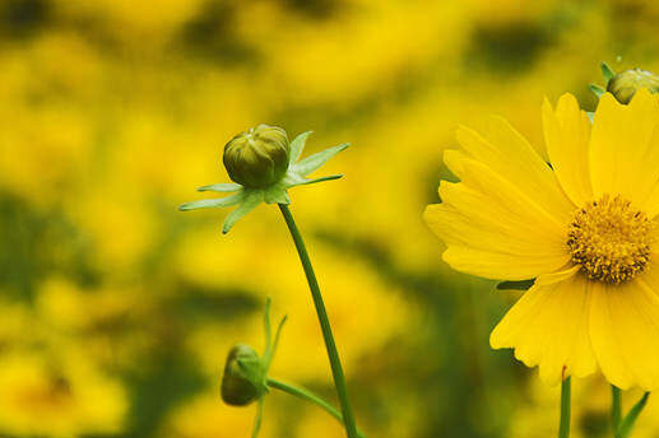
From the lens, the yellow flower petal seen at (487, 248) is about 8in away.
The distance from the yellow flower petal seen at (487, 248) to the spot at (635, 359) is 1in.
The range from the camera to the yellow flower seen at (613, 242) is 8in.
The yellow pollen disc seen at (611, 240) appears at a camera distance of 8in.
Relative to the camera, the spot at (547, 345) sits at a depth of 8in.
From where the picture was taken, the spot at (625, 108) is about 8in away.
